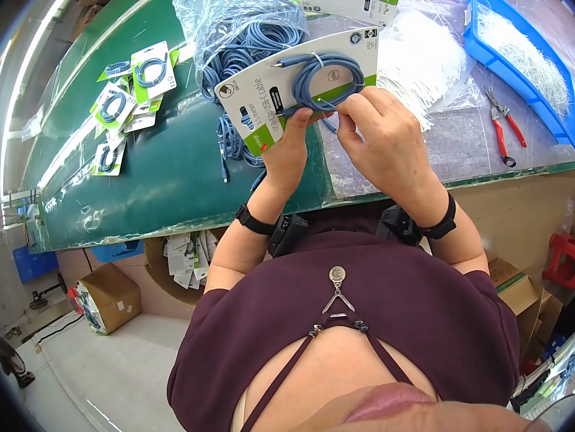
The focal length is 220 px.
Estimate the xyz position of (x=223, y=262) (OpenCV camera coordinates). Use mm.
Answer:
(-107, 77, 353)

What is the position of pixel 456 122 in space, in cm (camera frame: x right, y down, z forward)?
(31.3, -17.4, 29.4)

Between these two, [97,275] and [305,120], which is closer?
[305,120]

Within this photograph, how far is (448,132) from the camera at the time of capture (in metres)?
0.30

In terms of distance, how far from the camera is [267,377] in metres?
0.16

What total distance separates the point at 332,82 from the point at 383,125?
0.09 meters

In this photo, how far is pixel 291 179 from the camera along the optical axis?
0.27 m

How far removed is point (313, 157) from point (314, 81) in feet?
0.60

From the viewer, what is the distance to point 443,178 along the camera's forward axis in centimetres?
32.2

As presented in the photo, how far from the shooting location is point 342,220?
39.6 centimetres

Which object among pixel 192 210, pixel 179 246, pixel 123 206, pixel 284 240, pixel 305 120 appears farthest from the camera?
pixel 179 246

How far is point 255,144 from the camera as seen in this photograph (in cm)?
22.4

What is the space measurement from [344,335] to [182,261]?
3.160 ft

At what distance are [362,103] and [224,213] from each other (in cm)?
34.5

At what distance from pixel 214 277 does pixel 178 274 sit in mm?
777

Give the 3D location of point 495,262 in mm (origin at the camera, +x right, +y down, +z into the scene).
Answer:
(1246, 291, 859)

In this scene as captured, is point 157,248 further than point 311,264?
Yes

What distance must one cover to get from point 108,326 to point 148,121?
1717 millimetres

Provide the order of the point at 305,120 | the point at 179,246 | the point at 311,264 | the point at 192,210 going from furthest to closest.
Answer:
the point at 179,246
the point at 192,210
the point at 311,264
the point at 305,120

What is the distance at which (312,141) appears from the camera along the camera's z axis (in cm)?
36.9

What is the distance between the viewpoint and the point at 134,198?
48.8 cm

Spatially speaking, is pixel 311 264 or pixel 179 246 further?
pixel 179 246

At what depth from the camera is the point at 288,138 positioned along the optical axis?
0.776ft
